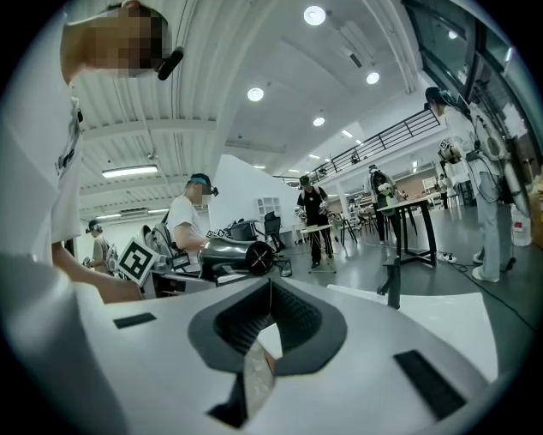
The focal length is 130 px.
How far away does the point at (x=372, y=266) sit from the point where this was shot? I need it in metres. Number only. 1.43
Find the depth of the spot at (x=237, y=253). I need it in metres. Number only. 0.19
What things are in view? People, tables, ceiling lights, a railing, a square black-and-white marker, cables, gripper jaws
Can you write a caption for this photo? Several people stand and work at tables in a large, bright hall, seen through a wide-angle gripper camera.
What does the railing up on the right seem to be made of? The railing seems to be made of dark metal bars.
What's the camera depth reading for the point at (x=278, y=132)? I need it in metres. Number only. 5.94
